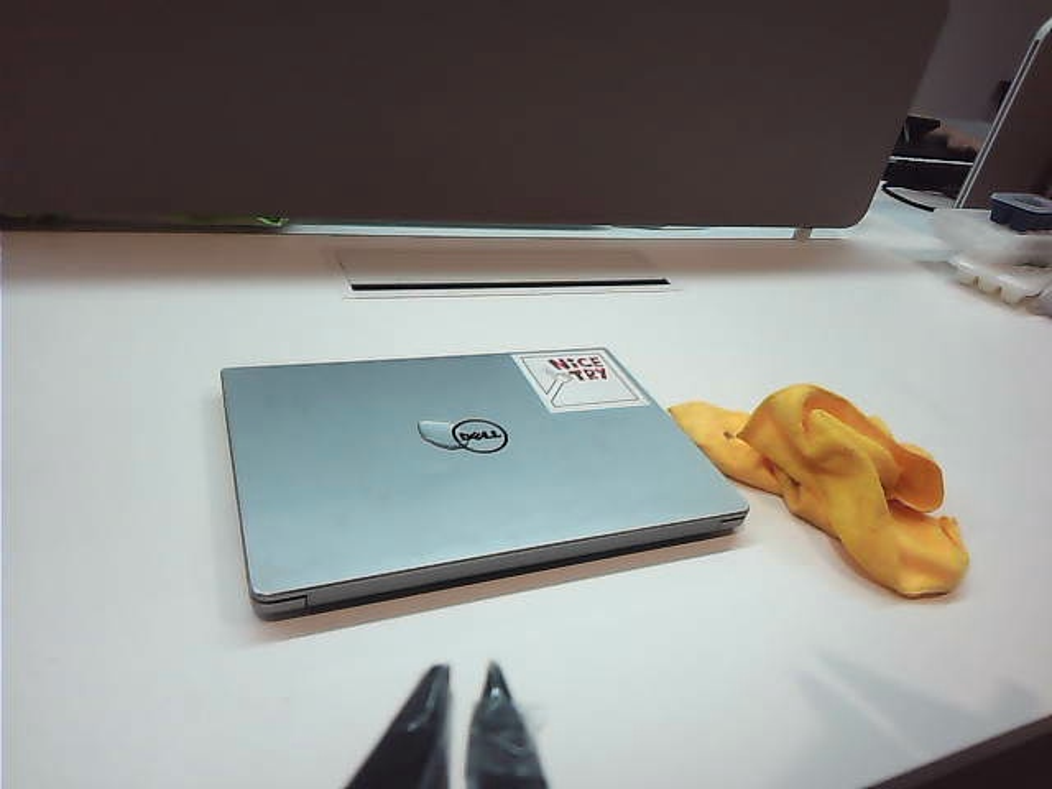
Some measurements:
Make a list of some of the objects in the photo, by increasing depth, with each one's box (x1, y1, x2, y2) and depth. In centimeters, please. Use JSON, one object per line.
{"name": "silver laptop", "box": [222, 348, 748, 618], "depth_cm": 46.7}
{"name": "yellow cloth", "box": [669, 385, 968, 597], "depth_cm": 53.1}
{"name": "clear plastic container", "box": [932, 209, 1052, 314], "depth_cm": 103.6}

